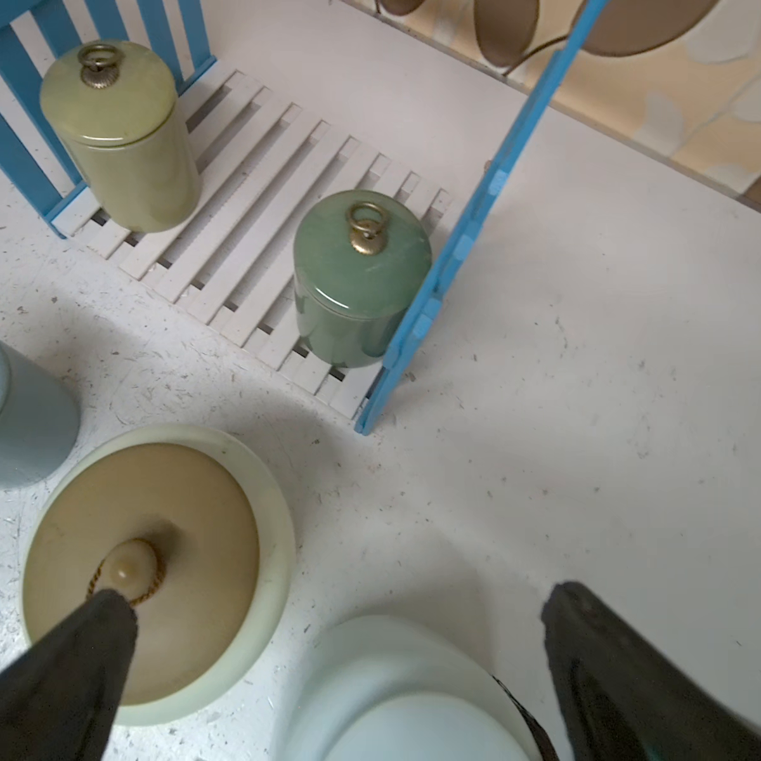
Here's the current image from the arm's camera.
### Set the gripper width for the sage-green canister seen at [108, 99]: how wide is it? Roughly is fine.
0.07 meters

